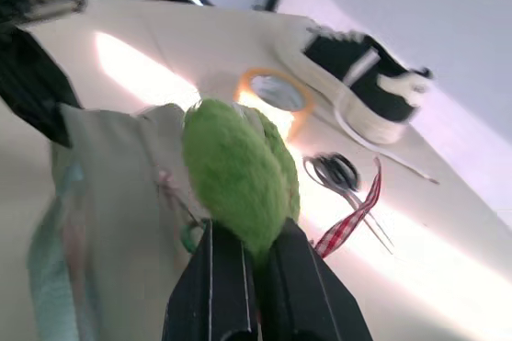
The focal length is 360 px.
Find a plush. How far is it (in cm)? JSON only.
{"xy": [241, 167], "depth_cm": 7.4}
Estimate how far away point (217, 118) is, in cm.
8.0
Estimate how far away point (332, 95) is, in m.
0.56
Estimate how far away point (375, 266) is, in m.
0.39
